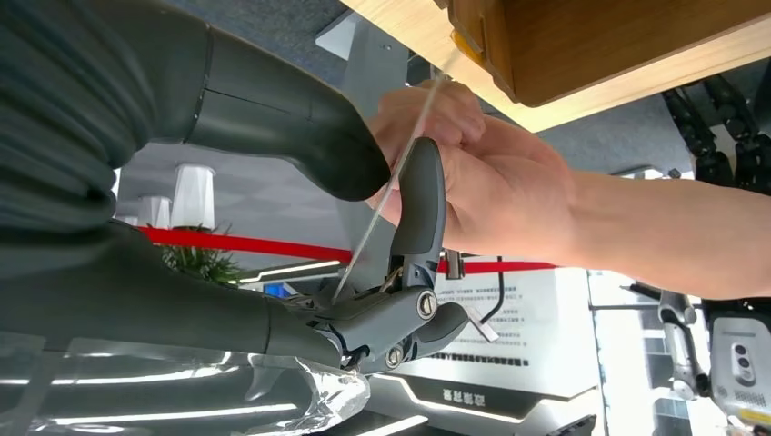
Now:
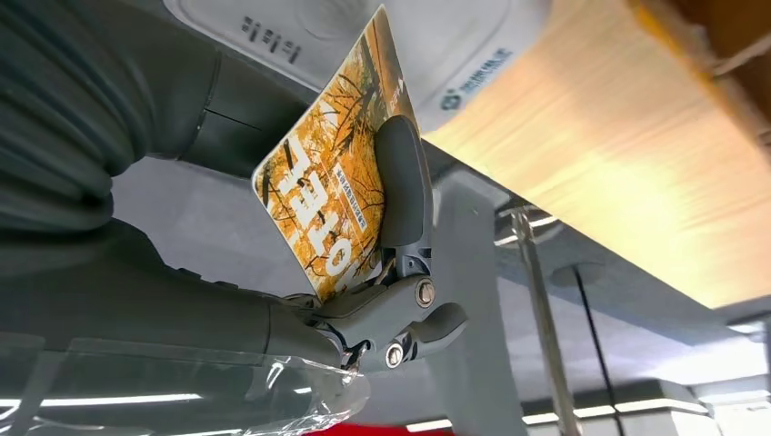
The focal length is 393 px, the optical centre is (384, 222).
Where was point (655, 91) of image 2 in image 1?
out of view
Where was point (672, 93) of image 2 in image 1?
out of view
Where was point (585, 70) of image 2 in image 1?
out of view
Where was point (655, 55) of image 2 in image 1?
out of view
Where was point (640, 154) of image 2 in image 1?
out of view
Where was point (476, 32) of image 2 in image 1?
out of view
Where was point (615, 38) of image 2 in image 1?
out of view
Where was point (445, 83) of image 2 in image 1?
out of view
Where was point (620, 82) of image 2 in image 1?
out of view
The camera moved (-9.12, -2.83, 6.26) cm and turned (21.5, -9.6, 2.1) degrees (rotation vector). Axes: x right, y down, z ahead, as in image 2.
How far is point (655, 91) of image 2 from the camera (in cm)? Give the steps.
Same point in image 1: out of view, so can't triangulate
Depth by eye ≈ 21.3 cm
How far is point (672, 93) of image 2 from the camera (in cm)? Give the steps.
Same point in image 1: out of view, so can't triangulate
Depth by eye ≈ 21.4 cm
